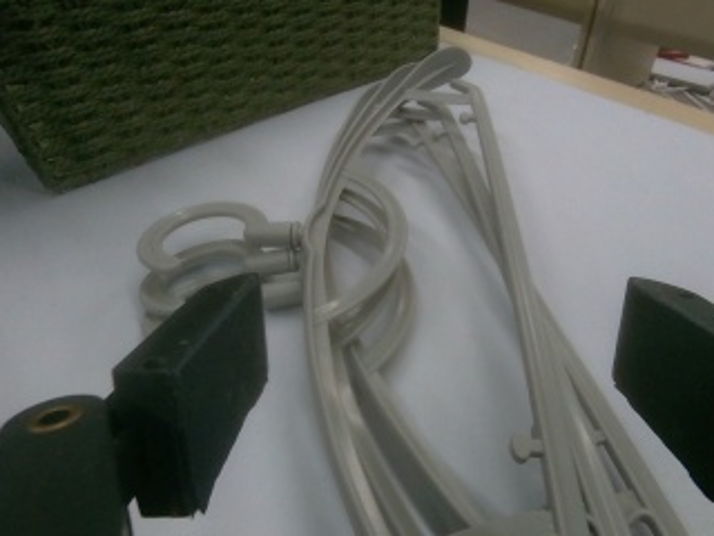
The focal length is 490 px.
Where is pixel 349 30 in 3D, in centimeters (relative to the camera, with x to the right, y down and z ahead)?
(-0.6, -20.8, 42.4)

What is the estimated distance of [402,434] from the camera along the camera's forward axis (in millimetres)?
194

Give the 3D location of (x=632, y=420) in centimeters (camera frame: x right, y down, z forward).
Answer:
(11.6, 6.4, 19.5)

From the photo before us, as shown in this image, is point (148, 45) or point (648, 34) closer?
point (148, 45)

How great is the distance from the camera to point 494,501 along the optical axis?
17.8 cm

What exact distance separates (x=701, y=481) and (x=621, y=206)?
272 mm

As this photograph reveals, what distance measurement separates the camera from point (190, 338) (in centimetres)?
7.4

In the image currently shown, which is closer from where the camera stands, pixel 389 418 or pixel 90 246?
pixel 389 418

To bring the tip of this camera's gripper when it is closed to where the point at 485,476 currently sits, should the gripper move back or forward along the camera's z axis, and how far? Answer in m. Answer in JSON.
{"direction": "forward", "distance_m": 0.074}

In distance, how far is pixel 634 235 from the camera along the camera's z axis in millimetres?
284

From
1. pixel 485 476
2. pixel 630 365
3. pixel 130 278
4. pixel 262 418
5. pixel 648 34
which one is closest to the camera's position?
pixel 630 365

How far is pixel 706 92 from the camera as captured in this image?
6.434ft

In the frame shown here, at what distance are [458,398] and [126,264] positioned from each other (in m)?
0.201

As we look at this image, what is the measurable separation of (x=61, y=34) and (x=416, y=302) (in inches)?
10.31

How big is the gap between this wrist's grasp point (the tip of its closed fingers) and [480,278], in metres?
0.162

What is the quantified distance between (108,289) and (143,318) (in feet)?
0.118

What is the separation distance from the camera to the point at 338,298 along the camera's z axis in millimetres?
248

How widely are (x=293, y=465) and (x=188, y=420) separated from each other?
0.456 ft

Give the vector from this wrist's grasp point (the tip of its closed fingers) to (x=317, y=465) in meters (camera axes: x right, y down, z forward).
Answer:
(-0.033, 0.072, 0.083)

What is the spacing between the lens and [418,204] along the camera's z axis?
318 millimetres

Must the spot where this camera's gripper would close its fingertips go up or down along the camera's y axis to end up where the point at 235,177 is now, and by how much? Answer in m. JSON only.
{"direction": "up", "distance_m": 0.070}

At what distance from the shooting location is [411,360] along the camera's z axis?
0.228 m

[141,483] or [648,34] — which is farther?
[648,34]

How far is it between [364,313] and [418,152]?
0.183 meters

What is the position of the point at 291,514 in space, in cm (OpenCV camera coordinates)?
(-2.4, 9.1, 18.1)

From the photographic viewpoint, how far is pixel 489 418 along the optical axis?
0.203 metres

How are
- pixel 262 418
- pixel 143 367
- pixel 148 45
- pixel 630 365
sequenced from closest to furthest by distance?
pixel 143 367
pixel 630 365
pixel 262 418
pixel 148 45
